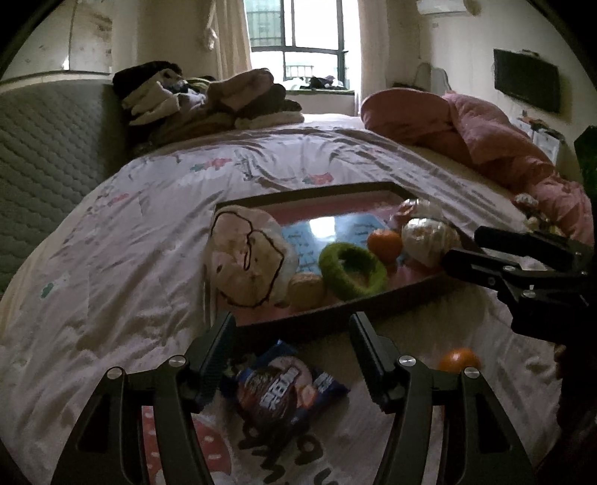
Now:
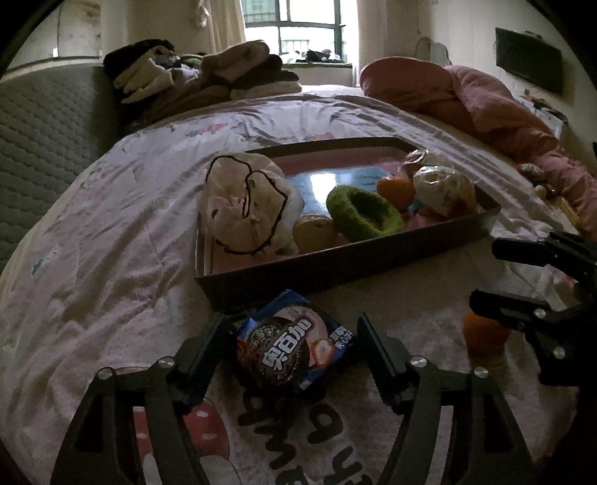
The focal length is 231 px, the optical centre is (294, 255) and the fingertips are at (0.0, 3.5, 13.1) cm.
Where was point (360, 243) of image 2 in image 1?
[344, 304]
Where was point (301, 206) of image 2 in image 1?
[297, 261]
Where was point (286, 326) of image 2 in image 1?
[278, 373]
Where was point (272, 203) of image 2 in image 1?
[270, 261]
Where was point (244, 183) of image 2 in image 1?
[246, 239]
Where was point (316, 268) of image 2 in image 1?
[306, 324]
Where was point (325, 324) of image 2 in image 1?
[310, 372]
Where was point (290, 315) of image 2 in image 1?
[281, 364]
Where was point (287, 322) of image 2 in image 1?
[278, 371]
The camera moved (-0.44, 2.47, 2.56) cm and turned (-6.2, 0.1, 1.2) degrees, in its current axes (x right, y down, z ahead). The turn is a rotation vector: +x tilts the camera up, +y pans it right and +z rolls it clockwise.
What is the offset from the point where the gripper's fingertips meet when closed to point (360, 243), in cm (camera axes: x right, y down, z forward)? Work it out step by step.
Match in image 1: (344, 304)
Lens distortion: small
Corrected for the turn = (344, 304) rotated by (6.2, -0.1, -1.2) degrees = (343, 277)
Shift in y = 277 − 243 = 34 px
Pixels from centre = 277 − 255 = 22 px
Depth = (focal length × move down − pixels from centre × move ahead) / shift = (231 × 2.47 − 22 × 2.56) / 34 = (570.57 − 56.32) / 34 = 514.25 / 34 = 15.1 cm
Right of the camera = (x − centre x) × depth / focal length = (360 − 294) × 15.1 / 231 = 4.3 cm
Down from the camera = (y − centre y) × depth / focal length = (243 − 255) × 15.1 / 231 = -0.8 cm
Offset = (right, down, depth) − fingertips = (4.3, -0.8, 15.1) − (0.0, 3.5, 13.1) = (4.3, -4.3, 2.0) cm
Between the fingers? no
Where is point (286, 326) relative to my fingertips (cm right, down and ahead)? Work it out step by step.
Match in image 1: (278, 373)
Lens distortion: too large to triangulate
Depth by eye ≈ 11.3 cm
Right of the camera = (x − centre x) × depth / focal length = (286 − 294) × 11.3 / 231 = -0.4 cm
Down from the camera = (y − centre y) × depth / focal length = (326 − 255) × 11.3 / 231 = 3.5 cm
Offset = (right, down, depth) − fingertips = (-0.4, 3.5, 11.3) − (0.0, 3.5, 13.1) = (-0.4, 0.0, -1.8) cm
Between the fingers? yes
